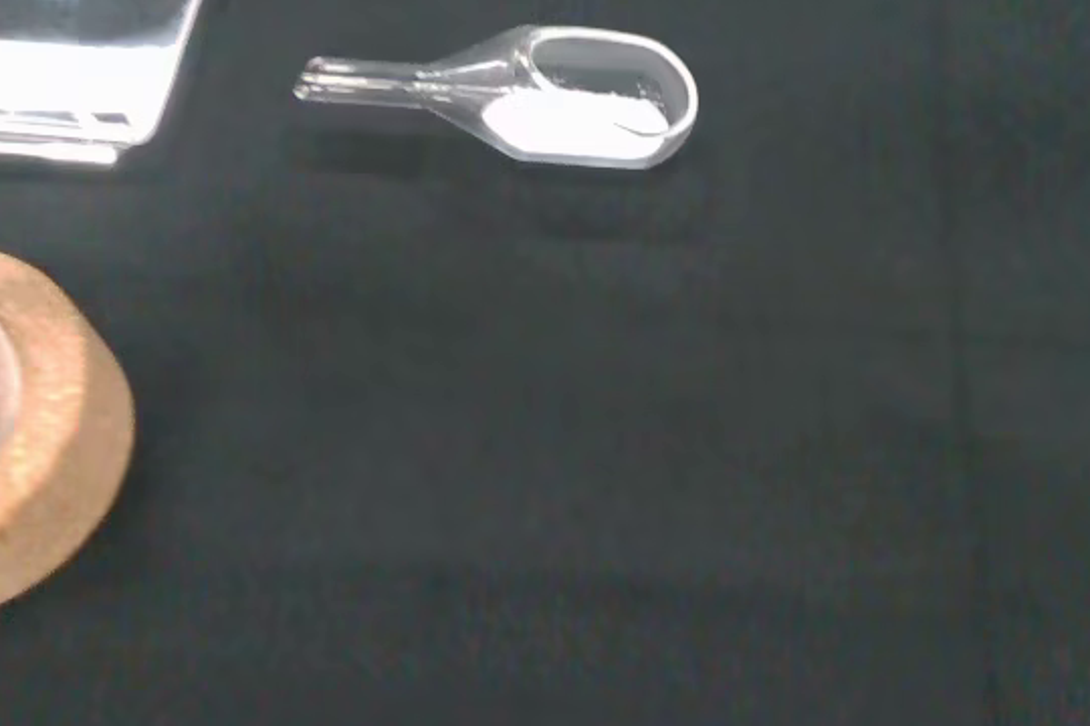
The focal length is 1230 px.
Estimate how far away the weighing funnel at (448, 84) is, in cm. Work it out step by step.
Physical size: about 11.0 cm
Edges: (303, 72), (697, 107)
Size in pixels = sqrt((697 - 303)^2 + (107 - 72)^2) = 396 px
Distance from the camera = focal length * physical size / size in pixels = 1230 * 11.0 / 396 = 34.2 cm
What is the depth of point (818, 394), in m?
0.29
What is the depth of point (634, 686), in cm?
26.2
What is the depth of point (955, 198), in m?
0.32
